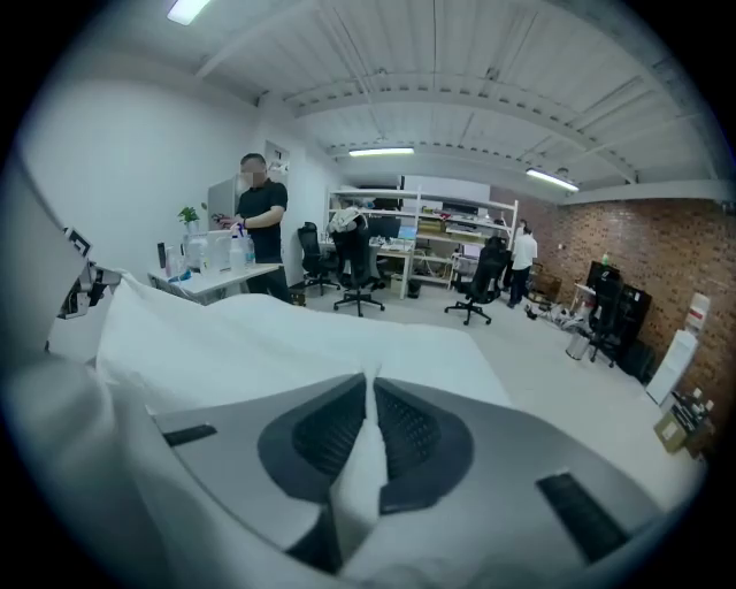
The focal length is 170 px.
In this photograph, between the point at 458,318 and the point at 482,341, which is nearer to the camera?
the point at 482,341

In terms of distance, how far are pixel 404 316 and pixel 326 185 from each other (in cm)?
310.9

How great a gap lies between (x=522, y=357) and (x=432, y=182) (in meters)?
4.928

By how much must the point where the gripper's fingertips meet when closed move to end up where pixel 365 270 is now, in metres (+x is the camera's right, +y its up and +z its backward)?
(-0.063, 0.298, -1.793)

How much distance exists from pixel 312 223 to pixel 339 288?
3.819 ft

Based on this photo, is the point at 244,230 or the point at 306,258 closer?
the point at 244,230

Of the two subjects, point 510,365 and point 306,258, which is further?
point 306,258

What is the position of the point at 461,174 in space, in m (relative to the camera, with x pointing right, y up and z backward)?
(1.882, 2.476, -2.935)

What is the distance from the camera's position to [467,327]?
1933mm

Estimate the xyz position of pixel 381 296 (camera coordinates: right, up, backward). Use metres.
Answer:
(0.154, -0.053, -2.689)

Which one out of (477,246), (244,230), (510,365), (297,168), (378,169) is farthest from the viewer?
(378,169)

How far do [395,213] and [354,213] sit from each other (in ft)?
5.825

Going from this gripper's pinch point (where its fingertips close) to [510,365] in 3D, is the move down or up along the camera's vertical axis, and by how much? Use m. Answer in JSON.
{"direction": "down", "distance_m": 0.634}

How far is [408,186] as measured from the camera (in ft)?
15.536

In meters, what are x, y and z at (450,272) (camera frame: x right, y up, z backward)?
(1.525, 0.403, -3.152)

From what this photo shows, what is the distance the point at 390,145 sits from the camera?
2796mm

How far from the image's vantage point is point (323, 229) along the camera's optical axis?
3.467m

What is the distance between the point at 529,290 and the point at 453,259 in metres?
2.383

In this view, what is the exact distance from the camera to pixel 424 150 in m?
2.641

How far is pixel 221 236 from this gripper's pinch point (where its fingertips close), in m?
1.215

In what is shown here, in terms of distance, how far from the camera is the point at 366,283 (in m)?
1.948

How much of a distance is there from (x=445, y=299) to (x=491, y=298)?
0.894 metres

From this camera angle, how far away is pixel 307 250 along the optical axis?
255.4cm

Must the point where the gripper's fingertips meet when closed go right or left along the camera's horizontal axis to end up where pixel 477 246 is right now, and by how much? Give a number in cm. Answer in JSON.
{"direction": "right", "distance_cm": 190.2}

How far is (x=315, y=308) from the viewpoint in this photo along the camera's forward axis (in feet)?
7.048

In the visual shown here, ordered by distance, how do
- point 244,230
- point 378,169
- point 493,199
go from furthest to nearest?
point 493,199, point 378,169, point 244,230

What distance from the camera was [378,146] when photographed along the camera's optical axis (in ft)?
9.323
